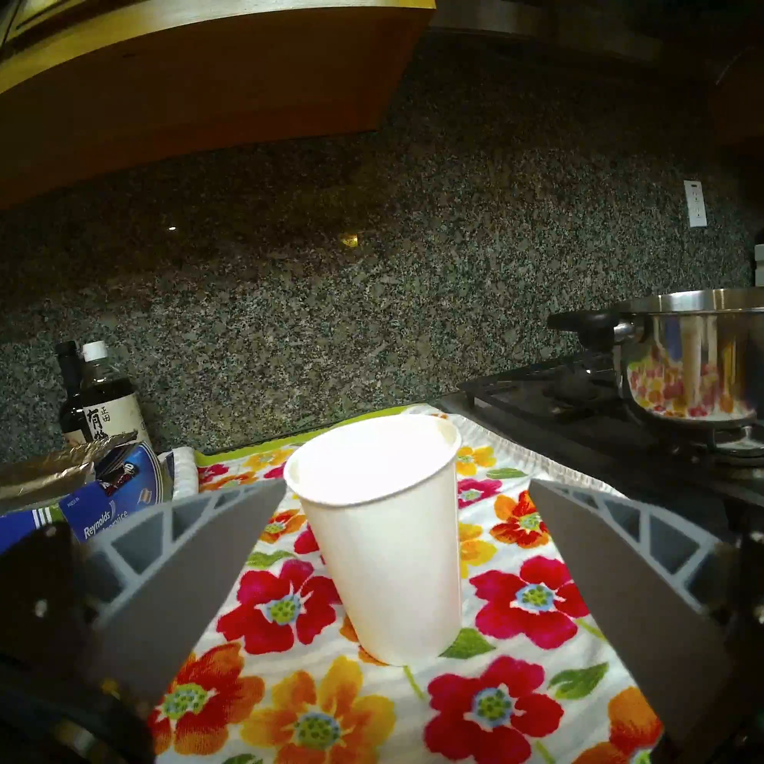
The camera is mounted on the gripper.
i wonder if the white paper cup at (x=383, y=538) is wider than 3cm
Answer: Yes.
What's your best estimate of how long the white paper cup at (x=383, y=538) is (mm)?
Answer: Approximately 123mm.
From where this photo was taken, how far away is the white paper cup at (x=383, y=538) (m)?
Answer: Estimated at 0.14m.
